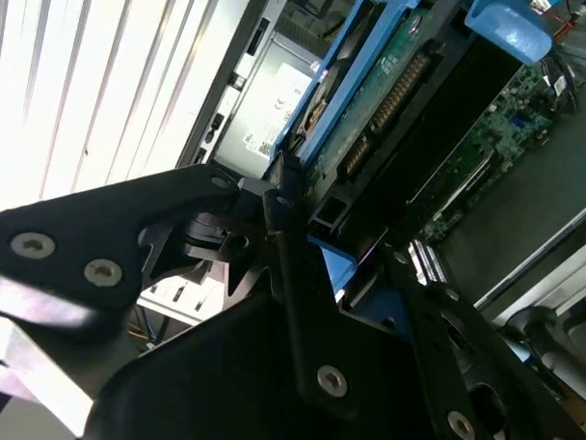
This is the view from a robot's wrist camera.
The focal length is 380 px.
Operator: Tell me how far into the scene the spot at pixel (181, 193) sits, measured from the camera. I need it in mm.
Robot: The depth is 98 millimeters.
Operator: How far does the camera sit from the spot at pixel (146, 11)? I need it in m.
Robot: About 0.416 meters.
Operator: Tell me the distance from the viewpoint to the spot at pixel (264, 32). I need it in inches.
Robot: Close to 10.6 inches.
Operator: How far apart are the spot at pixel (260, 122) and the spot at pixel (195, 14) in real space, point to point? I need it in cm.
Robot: Around 19.4 centimeters.
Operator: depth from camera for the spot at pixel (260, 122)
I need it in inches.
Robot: Close to 12.4 inches.
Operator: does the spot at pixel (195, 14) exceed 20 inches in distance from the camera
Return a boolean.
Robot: False
